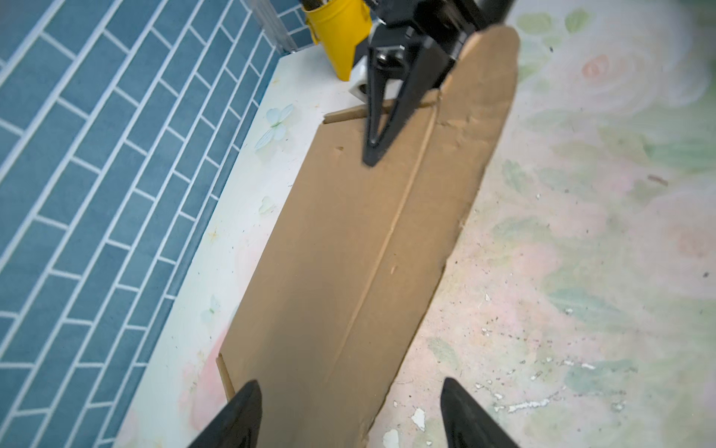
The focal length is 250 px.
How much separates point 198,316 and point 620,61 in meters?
0.659

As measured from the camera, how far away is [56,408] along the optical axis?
391 mm

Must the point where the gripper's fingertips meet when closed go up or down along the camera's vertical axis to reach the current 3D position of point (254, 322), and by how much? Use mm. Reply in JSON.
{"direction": "down", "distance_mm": 21}

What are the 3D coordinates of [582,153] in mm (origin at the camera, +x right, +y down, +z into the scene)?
(241, -88, 258)

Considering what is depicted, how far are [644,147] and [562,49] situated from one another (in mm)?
154

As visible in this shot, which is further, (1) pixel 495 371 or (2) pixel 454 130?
(1) pixel 495 371

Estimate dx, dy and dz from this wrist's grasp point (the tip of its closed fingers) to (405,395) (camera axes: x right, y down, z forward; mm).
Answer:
(60, 93, 161)

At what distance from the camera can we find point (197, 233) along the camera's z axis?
551mm

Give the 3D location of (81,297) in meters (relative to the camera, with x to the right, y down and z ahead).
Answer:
(-0.429, 0.078, 0.403)

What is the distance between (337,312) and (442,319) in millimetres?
143

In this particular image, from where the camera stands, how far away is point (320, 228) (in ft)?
0.730

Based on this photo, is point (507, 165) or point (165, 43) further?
point (165, 43)

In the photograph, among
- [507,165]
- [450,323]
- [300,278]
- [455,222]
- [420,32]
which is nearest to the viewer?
[455,222]

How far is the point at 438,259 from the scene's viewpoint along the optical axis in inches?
5.15

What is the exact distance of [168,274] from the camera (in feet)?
1.671

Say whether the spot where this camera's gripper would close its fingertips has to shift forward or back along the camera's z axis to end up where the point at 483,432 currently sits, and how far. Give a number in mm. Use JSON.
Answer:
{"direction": "back", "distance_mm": 28}

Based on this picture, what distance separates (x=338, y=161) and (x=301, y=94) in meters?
0.394

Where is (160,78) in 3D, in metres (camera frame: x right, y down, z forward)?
(-0.345, -0.285, 0.460)

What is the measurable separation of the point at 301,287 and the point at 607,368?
0.253 metres

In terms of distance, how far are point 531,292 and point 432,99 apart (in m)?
0.192

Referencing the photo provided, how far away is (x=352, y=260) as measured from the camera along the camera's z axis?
0.181m

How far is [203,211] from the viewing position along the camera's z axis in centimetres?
55.5

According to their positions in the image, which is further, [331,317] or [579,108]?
[579,108]

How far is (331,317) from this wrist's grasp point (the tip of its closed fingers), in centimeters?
8.4

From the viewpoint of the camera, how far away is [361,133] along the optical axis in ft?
0.726

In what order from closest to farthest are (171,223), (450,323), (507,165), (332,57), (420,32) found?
1. (420,32)
2. (450,323)
3. (507,165)
4. (332,57)
5. (171,223)

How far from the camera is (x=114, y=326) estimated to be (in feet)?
1.456
